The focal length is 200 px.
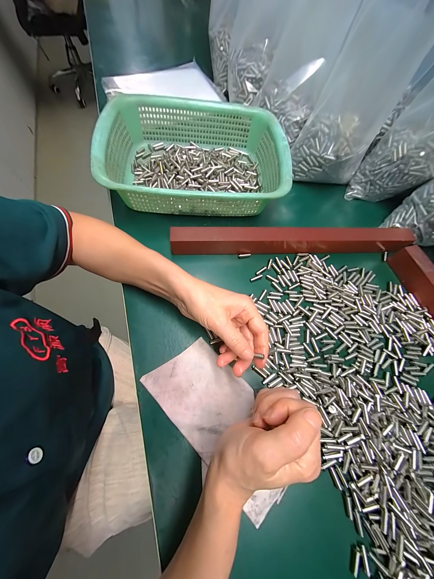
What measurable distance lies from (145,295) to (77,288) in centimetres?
27.6

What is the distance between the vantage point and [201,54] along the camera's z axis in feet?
2.917

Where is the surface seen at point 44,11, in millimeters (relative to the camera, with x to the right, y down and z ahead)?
(-1050, -1693, 1193)

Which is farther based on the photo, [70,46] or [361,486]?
[70,46]

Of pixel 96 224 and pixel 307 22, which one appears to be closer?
pixel 96 224

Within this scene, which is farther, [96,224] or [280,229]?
[280,229]

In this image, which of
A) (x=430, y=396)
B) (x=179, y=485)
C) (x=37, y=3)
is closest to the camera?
(x=179, y=485)

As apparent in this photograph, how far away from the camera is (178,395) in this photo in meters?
0.239

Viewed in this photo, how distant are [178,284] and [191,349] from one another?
96 millimetres

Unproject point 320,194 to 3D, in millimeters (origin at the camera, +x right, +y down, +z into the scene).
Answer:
(230, -211, 435)

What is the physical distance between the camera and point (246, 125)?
37.9 cm

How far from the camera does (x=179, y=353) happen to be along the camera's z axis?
0.844 feet

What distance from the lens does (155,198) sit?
29.5 cm

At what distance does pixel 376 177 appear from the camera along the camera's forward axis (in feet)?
1.194

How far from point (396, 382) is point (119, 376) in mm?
444

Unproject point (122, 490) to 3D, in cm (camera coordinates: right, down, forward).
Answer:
(-12.6, 27.1, 26.3)

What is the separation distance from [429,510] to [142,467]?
33.1 centimetres

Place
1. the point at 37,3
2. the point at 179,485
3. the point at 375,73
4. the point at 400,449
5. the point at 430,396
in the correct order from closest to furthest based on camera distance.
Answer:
the point at 179,485, the point at 400,449, the point at 430,396, the point at 375,73, the point at 37,3

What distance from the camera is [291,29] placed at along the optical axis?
30.5 cm

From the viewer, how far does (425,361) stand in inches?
10.91

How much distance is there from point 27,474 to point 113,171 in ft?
1.185

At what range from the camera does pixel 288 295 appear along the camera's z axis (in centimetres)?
30.4

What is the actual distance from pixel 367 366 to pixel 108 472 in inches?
15.27
